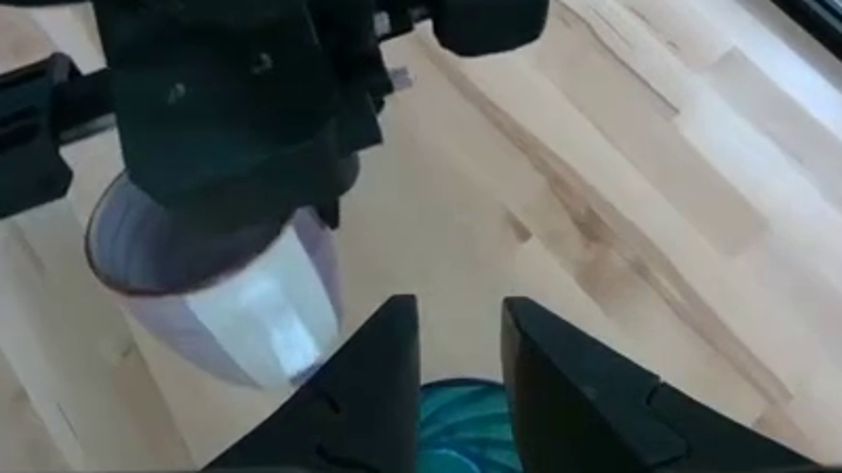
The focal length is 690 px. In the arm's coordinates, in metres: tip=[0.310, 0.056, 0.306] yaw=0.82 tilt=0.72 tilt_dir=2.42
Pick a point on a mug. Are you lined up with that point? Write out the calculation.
Mug: at (230, 293)
Going straight down, the gripper lands at: (442, 429)
Gap right in the picture: about -0.077 m
Gap up in the picture: about 0.036 m
Picture right, in the arm's axes = (cos(yaw), sin(yaw)) = (cos(0.82), sin(0.82)) = (0.682, 0.731)
Picture up, in the arm's axes = (-sin(yaw), cos(yaw)) = (-0.731, 0.682)
Move = gap right * picture right + gap up * picture up = -0.077 * (0.682, 0.731) + 0.036 * (-0.731, 0.682) = (-0.079, -0.032) m
Goal = tip + move = (0.310, 0.056) + (-0.079, -0.032) = (0.231, 0.024) m
Distance to move = sqrt((-0.079)^2 + (-0.032)^2) = 0.085 m
Lined up (within 0.02 m)? 0.085 >= 0.02, so no
